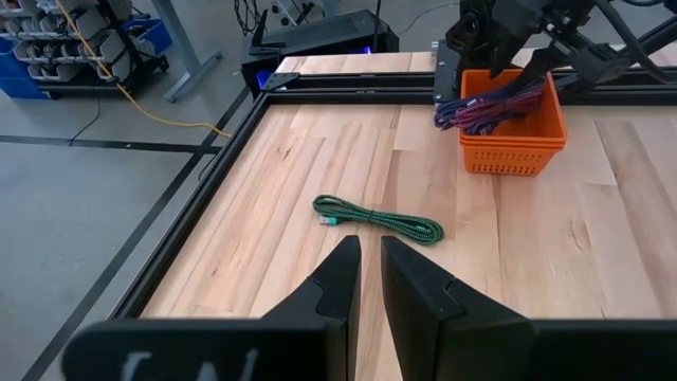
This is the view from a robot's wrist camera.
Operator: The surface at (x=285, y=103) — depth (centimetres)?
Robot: Maybe 65cm.
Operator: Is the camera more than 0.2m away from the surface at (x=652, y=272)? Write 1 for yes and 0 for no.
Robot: 1
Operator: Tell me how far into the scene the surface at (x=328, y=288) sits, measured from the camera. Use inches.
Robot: The camera is 3in from the surface at (x=328, y=288).
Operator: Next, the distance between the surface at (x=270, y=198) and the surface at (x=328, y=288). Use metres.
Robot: Roughly 0.43m.
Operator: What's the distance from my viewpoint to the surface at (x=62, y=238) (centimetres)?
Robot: Its depth is about 181cm.
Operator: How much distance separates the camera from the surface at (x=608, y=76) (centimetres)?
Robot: I'd say 34cm.
